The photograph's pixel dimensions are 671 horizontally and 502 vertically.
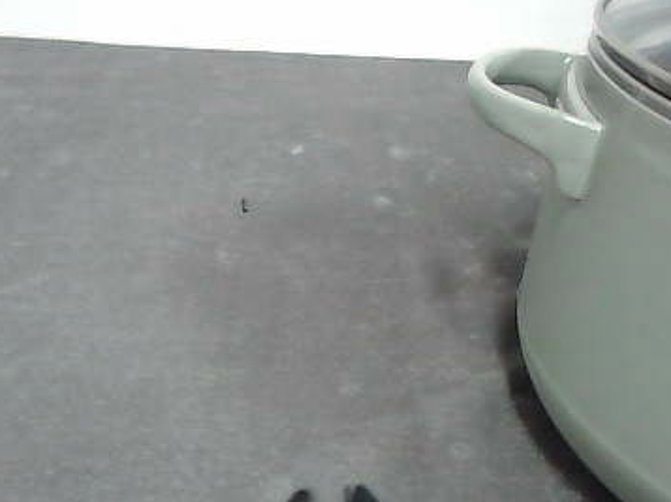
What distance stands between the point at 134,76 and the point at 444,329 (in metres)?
0.382

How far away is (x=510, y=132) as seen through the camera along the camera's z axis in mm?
269

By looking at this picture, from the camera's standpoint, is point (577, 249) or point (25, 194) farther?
point (25, 194)

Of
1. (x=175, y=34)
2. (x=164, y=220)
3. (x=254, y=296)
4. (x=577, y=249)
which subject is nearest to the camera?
(x=577, y=249)

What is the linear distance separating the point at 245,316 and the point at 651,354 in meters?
0.190

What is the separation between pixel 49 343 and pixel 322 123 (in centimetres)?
29.1

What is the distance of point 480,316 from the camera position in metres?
0.386

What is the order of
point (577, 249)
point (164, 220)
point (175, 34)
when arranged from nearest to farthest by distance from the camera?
1. point (577, 249)
2. point (164, 220)
3. point (175, 34)

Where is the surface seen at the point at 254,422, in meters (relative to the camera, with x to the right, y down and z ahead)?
(-0.030, 0.064, 0.317)

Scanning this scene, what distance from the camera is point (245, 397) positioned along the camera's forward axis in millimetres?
329

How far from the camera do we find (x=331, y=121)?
1.956 ft

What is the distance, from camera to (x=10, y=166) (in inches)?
19.81

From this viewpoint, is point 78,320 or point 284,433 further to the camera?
point 78,320

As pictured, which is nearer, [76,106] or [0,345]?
[0,345]

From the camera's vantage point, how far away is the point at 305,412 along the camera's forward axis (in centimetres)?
32.2

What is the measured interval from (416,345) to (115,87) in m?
0.367

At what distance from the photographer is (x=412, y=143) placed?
0.567m

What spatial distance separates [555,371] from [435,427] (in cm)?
5.8

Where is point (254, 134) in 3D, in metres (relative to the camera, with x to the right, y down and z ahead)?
(-0.053, -0.076, 0.567)

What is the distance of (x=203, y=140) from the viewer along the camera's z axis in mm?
556

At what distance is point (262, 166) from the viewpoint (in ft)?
1.717

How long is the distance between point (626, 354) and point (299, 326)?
6.39 inches

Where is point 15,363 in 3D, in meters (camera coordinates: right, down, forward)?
(-0.127, 0.045, 0.340)
